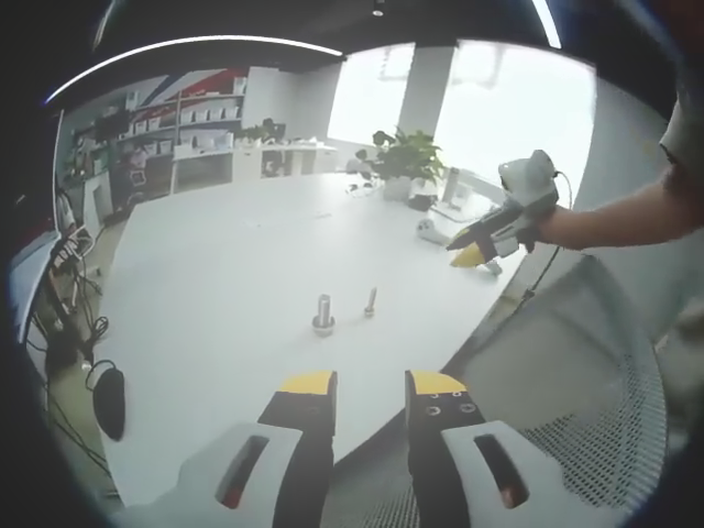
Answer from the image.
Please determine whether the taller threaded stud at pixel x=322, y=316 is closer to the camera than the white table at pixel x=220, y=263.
yes
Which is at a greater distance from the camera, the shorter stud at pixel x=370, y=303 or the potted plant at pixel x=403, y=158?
the potted plant
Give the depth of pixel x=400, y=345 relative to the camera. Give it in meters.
0.362 m
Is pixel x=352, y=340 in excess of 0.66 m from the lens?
no
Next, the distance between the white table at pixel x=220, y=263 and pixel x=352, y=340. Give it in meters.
0.345 m
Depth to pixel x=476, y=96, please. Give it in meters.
1.989 m
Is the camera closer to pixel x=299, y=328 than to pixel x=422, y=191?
yes
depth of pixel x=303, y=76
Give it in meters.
4.101 m
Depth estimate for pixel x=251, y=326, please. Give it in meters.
0.335 m
